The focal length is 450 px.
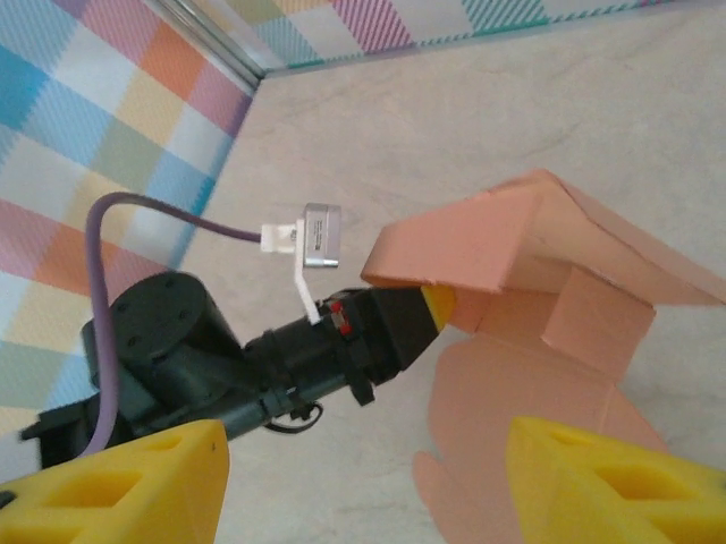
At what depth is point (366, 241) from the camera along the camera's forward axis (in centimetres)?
51.5

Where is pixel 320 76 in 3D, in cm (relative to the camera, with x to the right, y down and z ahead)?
(-5.7, -30.4, 68.3)

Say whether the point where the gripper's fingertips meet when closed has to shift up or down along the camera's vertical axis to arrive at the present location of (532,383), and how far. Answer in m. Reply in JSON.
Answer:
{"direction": "down", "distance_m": 0.029}

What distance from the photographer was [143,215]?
2.342 feet

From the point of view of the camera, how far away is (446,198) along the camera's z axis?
1.559 ft

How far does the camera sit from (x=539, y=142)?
0.438 meters

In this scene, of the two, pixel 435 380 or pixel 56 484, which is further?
pixel 435 380

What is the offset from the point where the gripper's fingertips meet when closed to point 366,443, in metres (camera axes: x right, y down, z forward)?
(0.007, 0.128, 0.334)

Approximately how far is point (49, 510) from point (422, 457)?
1.196 ft

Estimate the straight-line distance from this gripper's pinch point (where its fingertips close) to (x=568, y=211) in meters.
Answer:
0.097

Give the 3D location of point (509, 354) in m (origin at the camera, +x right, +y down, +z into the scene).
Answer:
(0.098, 0.052, 0.287)

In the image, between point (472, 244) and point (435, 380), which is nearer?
point (472, 244)

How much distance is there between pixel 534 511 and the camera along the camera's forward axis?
7.9 centimetres

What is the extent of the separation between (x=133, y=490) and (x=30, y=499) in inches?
0.54

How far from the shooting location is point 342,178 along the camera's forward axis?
575 millimetres

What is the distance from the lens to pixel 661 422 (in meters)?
0.309

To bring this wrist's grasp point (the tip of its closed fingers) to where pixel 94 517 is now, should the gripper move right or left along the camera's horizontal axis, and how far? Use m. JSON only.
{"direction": "left", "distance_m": 0.036}

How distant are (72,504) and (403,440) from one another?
0.370 metres

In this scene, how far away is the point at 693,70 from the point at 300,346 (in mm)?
405

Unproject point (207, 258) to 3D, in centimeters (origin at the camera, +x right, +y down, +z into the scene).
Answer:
(-23.0, -2.2, 67.9)

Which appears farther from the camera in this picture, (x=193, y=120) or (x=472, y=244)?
(x=193, y=120)

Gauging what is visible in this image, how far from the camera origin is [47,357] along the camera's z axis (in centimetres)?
63.8

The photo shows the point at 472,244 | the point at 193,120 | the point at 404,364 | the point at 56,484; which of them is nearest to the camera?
the point at 56,484

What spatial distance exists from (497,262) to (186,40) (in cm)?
75.9

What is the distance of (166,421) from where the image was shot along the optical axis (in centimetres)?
25.4

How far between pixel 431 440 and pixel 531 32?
0.447m

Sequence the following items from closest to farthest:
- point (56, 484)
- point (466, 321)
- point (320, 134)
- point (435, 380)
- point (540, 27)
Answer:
point (56, 484)
point (466, 321)
point (435, 380)
point (540, 27)
point (320, 134)
